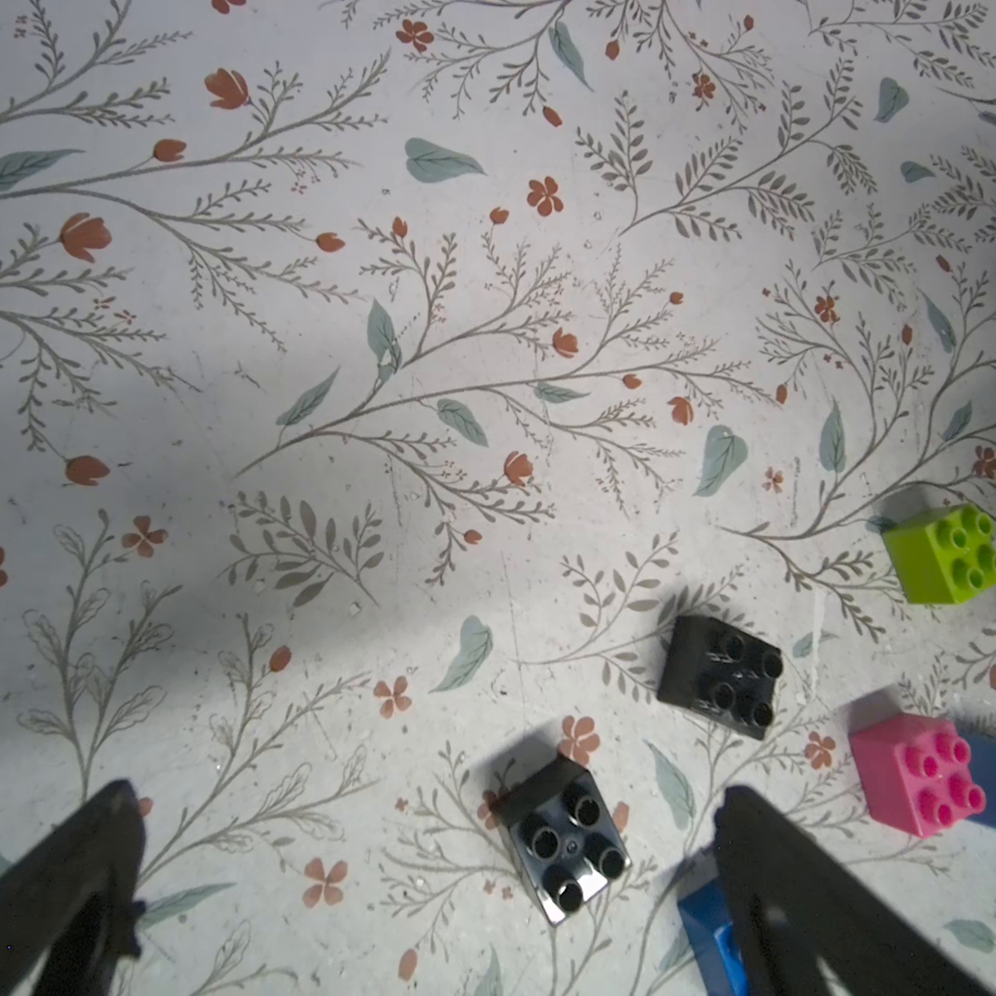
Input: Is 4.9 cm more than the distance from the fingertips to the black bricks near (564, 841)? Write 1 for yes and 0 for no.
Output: 0
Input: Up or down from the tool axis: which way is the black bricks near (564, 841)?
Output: down
